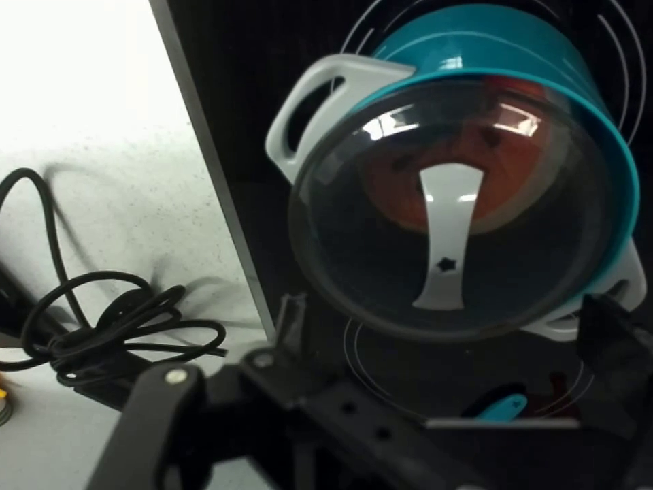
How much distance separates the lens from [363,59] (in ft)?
0.484

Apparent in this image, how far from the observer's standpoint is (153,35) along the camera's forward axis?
254mm

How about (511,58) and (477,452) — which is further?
(511,58)

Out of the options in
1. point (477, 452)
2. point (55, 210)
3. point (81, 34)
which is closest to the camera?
point (477, 452)

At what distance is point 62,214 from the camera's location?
1.204ft

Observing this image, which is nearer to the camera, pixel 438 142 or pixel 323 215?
pixel 438 142

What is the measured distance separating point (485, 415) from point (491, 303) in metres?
0.235

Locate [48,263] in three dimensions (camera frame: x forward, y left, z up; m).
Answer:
(0.411, 0.223, -0.015)

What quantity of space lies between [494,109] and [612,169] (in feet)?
0.141

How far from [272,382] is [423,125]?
82mm

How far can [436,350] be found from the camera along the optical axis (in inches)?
14.28

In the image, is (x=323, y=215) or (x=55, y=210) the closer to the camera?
(x=323, y=215)

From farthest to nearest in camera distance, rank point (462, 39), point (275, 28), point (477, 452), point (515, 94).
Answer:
point (275, 28) > point (462, 39) > point (515, 94) > point (477, 452)

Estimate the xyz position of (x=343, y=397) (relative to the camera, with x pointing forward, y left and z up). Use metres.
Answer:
(0.095, -0.003, -0.029)

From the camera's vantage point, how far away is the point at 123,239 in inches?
14.56

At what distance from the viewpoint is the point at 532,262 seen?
0.533 feet

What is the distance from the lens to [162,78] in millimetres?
269

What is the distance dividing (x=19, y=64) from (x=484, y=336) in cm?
28.5

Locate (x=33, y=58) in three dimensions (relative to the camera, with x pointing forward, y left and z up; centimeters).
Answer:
(28.0, 16.0, 10.2)

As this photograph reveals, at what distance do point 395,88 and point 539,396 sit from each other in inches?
12.18

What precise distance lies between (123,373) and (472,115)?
0.380 m

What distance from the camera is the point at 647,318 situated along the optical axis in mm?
295

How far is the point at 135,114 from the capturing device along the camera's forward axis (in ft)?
0.951
